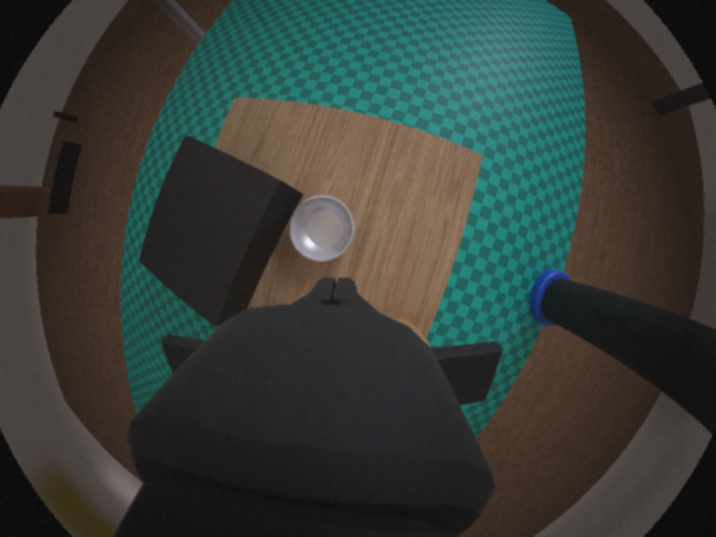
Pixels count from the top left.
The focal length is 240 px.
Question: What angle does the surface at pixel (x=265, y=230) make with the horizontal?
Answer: 90 deg

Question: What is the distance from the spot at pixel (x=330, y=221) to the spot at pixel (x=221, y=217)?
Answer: 5.4 inches

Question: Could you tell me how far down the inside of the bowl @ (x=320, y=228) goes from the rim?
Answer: 0.9 inches

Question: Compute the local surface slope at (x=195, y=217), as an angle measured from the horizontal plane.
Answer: 0 deg

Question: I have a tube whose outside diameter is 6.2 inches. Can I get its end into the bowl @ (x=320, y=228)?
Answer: no

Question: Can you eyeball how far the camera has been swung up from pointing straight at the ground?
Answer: 8 deg

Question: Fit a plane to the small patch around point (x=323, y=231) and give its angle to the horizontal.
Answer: 0 deg

